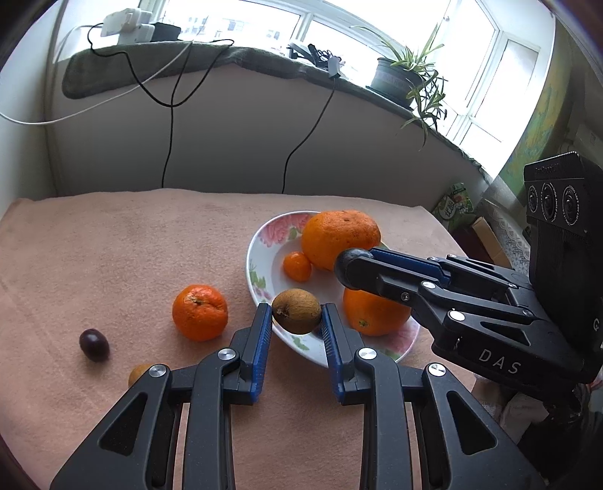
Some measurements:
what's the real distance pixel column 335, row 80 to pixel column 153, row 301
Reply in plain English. A straight line from pixel column 335, row 80 to pixel column 153, row 301 would be 0.444 m long.
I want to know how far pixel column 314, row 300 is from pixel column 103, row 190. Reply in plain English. Between pixel column 314, row 300 and pixel column 103, row 190, the distance is 0.447 m.
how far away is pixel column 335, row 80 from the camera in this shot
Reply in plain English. The estimated depth of pixel column 335, row 80 from the camera is 0.343 m.
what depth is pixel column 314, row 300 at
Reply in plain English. Measured from the camera, pixel column 314, row 300 is 0.121 m away.
